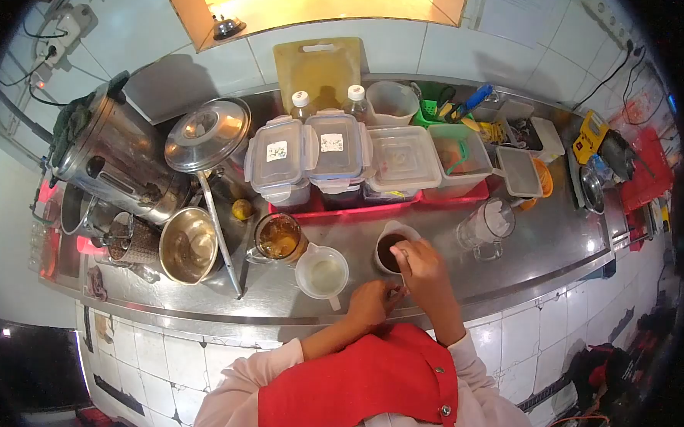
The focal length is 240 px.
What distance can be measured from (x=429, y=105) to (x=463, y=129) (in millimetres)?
102

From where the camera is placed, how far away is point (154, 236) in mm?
521

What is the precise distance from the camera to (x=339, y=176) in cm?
40.1

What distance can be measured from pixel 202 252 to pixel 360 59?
24.72 inches

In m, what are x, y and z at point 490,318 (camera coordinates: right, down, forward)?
(0.988, 0.679, 1.222)

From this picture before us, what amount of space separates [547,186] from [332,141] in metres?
0.651

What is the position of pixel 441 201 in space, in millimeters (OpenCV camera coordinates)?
(236, -29, 530)

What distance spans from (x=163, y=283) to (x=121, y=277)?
0.758ft

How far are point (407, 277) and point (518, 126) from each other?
660 millimetres

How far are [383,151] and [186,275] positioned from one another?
1.844 feet

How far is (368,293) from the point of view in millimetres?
391

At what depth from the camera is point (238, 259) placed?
0.548m

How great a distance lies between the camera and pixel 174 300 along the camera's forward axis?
50.0 centimetres

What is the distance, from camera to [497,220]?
0.416m

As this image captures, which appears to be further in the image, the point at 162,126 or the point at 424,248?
the point at 162,126

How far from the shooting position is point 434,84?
507 mm

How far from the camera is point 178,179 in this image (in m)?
0.475

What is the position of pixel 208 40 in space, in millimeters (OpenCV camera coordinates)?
(-312, -423, 386)

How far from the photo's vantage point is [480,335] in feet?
4.031
